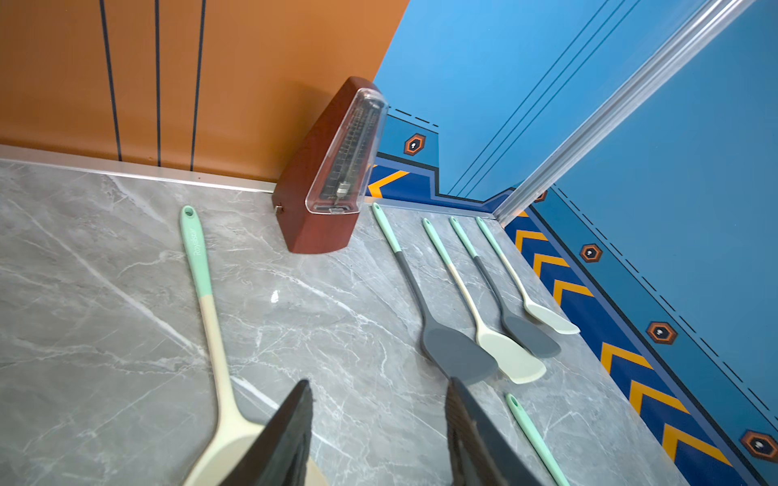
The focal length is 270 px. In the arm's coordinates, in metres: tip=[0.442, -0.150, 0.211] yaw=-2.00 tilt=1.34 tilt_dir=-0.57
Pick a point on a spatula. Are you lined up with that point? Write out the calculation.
Spatula: at (213, 336)
Going straight down, the gripper lands at: (257, 482)
Gap right in the picture ≈ -0.071 m
Gap up in the picture ≈ 0.092 m
Picture right, in the arm's axes = (cos(yaw), sin(yaw)) = (cos(-2.00), sin(-2.00)) = (-0.416, -0.909)
Picture up, in the arm's axes = (-sin(yaw), cos(yaw)) = (0.909, -0.416)
Move = gap right × picture right + gap up × picture up = -0.071 × (-0.416, -0.909) + 0.092 × (0.909, -0.416) = (0.113, 0.026) m
Goal = tip + move = (0.442, -0.150) + (0.113, 0.026) = (0.555, -0.124) m
Length of the move = √(0.113² + 0.026²) = 0.116 m
Lined up (within 0.02 m)? 0.116 ≥ 0.02, so no
